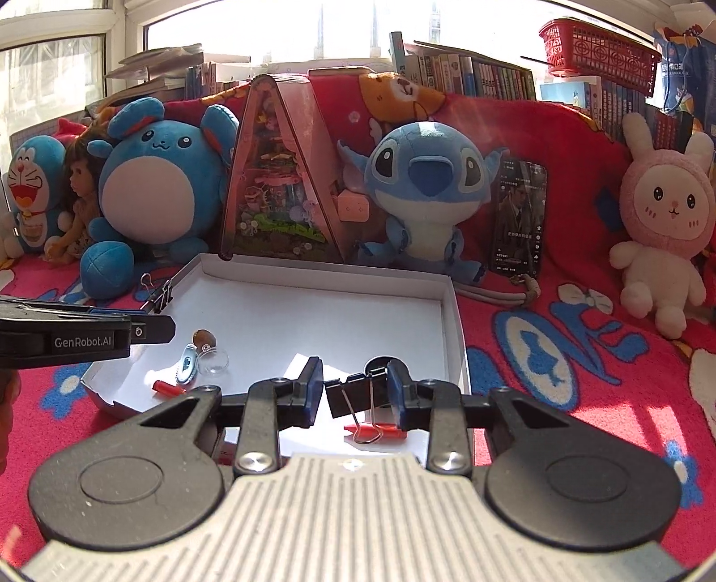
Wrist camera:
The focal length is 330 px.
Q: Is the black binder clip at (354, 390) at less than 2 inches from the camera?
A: no
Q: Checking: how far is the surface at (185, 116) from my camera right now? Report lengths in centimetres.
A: 39.3 centimetres
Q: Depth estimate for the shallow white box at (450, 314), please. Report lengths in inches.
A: 12.4 inches
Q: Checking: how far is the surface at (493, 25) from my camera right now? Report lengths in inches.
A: 18.4 inches
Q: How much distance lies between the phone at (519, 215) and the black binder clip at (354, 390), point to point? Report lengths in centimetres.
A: 37.9 centimetres
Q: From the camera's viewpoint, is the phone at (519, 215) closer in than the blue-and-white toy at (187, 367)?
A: no
